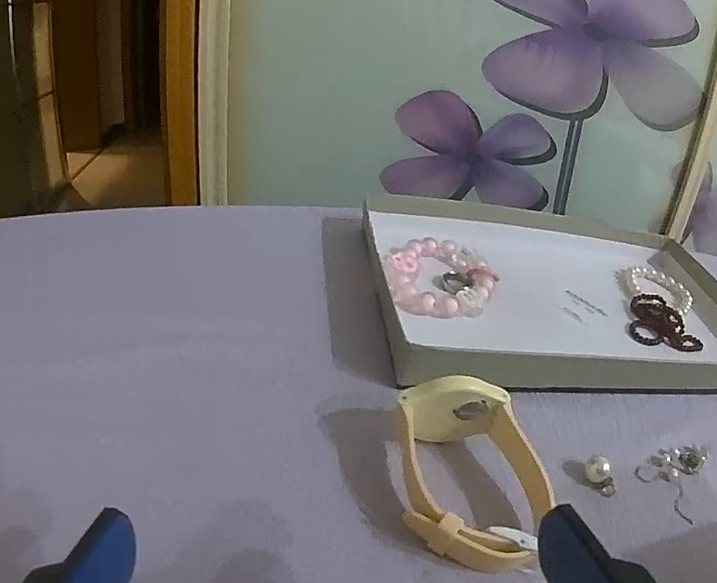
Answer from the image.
**What's the depth of the spot at (596, 243) in this frame?**
16.4 inches

**Check: the spot at (222, 128) nearer than 20 inches to camera?**
no

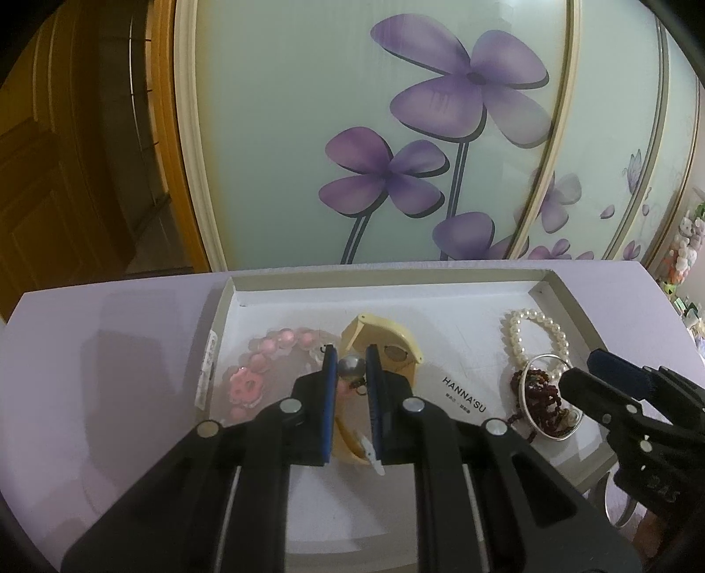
**What's the depth of the spot at (302, 276) in this frame?**
7.6 inches

**Check: the spot at (436, 131) nearer than 23 inches to camera?**
yes

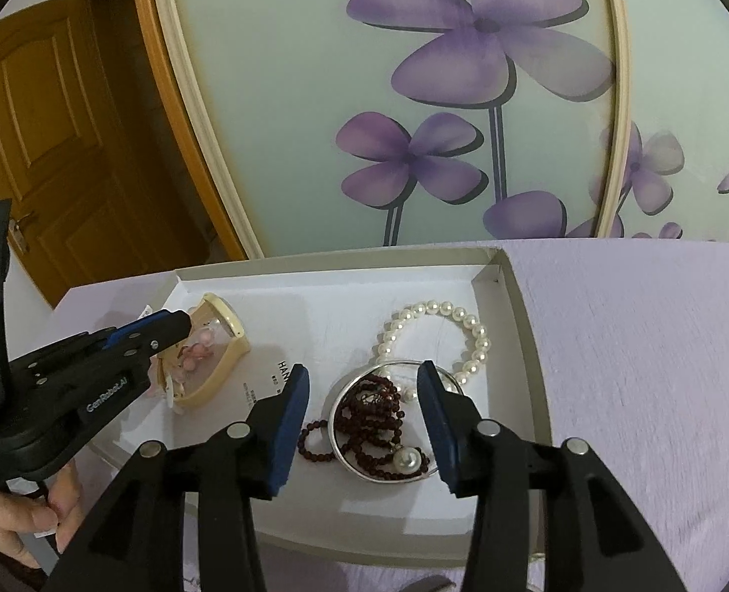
**What's the depth of the spot at (374, 385) in this frame?**
6.3 inches

**Check: the spot at (406, 520) nearer than 2.4 inches to camera?**
no

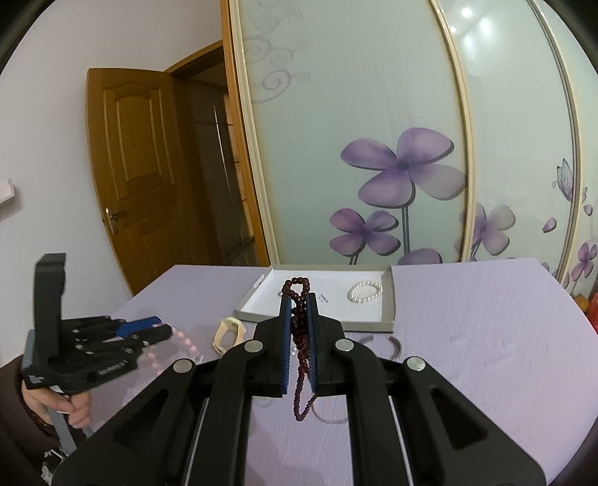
**What's the depth of the spot at (336, 313) in this frame?**
16.3 inches

**Check: the spot at (152, 184) nearer than 70 inches to camera?**
yes

